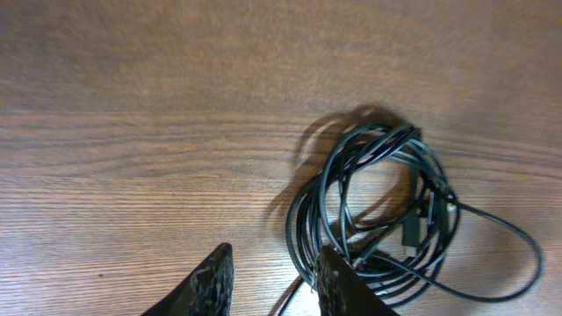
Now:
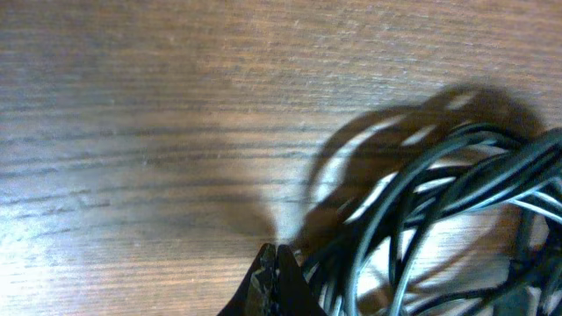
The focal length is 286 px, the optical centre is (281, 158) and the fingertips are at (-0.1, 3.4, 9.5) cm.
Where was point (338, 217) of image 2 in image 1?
[314, 170]
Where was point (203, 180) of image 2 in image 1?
[248, 147]
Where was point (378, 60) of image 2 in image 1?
[327, 93]
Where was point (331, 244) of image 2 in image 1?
[311, 184]
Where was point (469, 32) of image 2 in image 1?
[365, 82]
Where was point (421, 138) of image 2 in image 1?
[351, 130]
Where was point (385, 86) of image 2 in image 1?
[331, 105]
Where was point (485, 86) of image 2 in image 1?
[377, 106]
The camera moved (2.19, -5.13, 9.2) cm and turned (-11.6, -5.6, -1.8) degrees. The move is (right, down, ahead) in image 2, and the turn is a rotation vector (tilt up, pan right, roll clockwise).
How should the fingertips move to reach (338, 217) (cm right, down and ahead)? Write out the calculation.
Same point in image 1: (314, 170)
Lens distortion: small
Without the rotation = (314, 170) rotated by (11.6, 5.6, 1.8) degrees = (344, 113)
Shift in y = 113 - 217 = -104 px
Pixels from centre = 113 - 158 = -45 px
Depth = (focal length * move down - pixels from centre * move ahead) / shift = (286 * (-5.13) - (-45) * 9.2) / (-104) = (-1467.18 - (-414)) / (-104) = -1053.18 / (-104) = 10.1 cm
Right of the camera = (x - centre x) * depth / focal length = (338 - 281) * 10.1 / 286 = 2.0 cm
Down from the camera = (y - centre y) * depth / focal length = (217 - 158) * 10.1 / 286 = 2.1 cm
Offset = (right, down, depth) - fingertips = (2.0, 2.1, 10.1) - (-0.1, 3.4, 9.5) = (2.1, -1.3, 0.6) cm
Would closing now pinch that exact spot? maybe
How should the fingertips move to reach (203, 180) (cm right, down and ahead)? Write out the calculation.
Same point in image 1: (248, 147)
Lens distortion: small
Without the rotation = (248, 147) rotated by (11.6, 5.6, 1.8) degrees = (277, 87)
Shift in y = 87 - 180 = -93 px
Pixels from centre = 87 - 158 = -71 px
Depth = (focal length * move down - pixels from centre * move ahead) / shift = (286 * (-5.13) - (-71) * 9.2) / (-93) = (-1467.18 - (-653.2)) / (-93) = -813.98 / (-93) = 8.8 cm
Right of the camera = (x - centre x) * depth / focal length = (203 - 281) * 8.8 / 286 = -2.4 cm
Down from the camera = (y - centre y) * depth / focal length = (180 - 158) * 8.8 / 286 = 0.7 cm
Offset = (right, down, depth) - fingertips = (-2.4, 0.7, 8.8) - (-0.1, 3.4, 9.5) = (-2.3, -2.7, -0.7) cm
Would closing now pinch that exact spot? no
